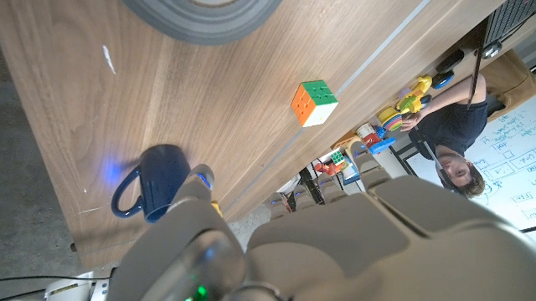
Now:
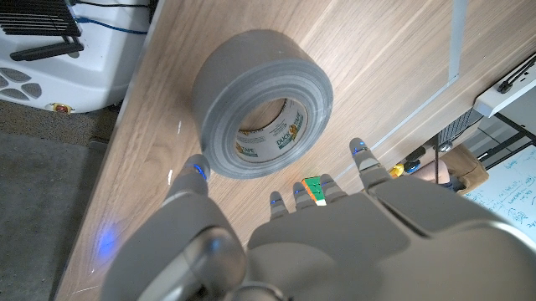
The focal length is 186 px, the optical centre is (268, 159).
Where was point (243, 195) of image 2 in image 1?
[226, 102]
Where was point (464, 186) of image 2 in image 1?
[503, 106]
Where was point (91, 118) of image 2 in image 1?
hidden
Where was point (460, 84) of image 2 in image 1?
out of view
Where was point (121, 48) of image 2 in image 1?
out of view
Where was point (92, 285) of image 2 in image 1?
[95, 206]
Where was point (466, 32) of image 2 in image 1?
out of view
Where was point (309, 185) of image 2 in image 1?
[308, 90]
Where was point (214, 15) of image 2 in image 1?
out of view
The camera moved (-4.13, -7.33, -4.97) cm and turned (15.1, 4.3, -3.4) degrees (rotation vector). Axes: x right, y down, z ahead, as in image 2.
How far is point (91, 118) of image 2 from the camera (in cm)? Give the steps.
Match in image 1: hidden, so can't triangulate
Depth ≈ 92.2 cm
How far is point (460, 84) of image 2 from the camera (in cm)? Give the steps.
Match in image 1: out of view, so can't triangulate
Depth ≈ 39.0 cm
